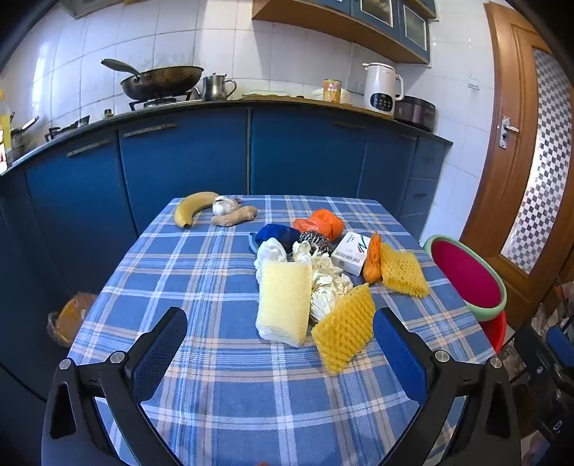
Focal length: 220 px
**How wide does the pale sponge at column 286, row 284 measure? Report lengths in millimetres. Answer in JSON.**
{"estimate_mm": 50}

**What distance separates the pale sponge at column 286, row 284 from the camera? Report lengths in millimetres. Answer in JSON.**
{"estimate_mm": 222}

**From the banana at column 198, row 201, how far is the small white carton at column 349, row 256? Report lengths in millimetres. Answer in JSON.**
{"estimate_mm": 326}

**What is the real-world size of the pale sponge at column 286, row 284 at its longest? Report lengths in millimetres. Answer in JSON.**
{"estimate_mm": 82}

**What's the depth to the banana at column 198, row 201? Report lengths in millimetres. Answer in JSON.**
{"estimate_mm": 443}

